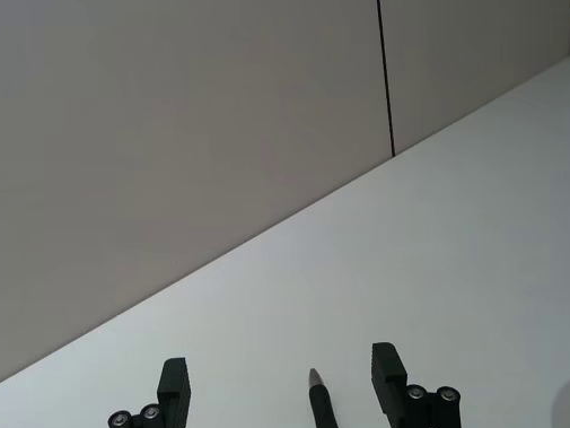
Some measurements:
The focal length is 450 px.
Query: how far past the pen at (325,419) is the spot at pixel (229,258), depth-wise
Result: Around 0.147 m.
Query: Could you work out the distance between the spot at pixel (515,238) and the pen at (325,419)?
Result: Around 0.226 m.
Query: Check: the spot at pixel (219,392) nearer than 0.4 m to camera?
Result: Yes.
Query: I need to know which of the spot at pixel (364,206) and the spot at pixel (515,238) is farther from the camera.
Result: The spot at pixel (364,206).
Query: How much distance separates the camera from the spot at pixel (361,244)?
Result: Around 0.389 m.
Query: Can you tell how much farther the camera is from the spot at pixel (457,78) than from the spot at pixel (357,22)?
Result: Around 0.125 m.
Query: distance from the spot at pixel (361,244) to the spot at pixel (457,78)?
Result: Around 0.297 m.
